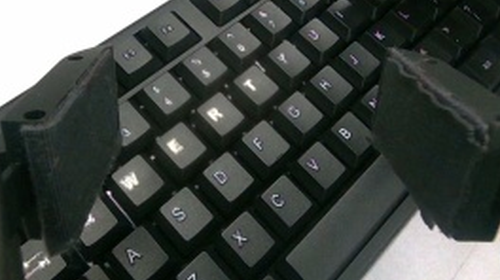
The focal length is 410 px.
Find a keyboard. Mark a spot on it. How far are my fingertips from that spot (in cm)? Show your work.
Where the fingertips would meet: pixel (237, 95), depth ~ 10.8 cm
Keyboard: pixel (250, 210), depth ~ 13.8 cm
Ahead = object depth - fingertip depth = 13.8 - 10.8 = 3.0 cm
Right of the fingertips ~ 0.6 cm
Down from the fingertips ~ 3.7 cm
Straight-line distance = sqrt(ahead**2 + right**2 + down**2) = sqrt(3.0**2 + 0.6**2 + 3.7**2) = 4.8 cm
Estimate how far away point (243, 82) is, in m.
0.157
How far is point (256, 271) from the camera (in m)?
0.131
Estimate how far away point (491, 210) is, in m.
0.079
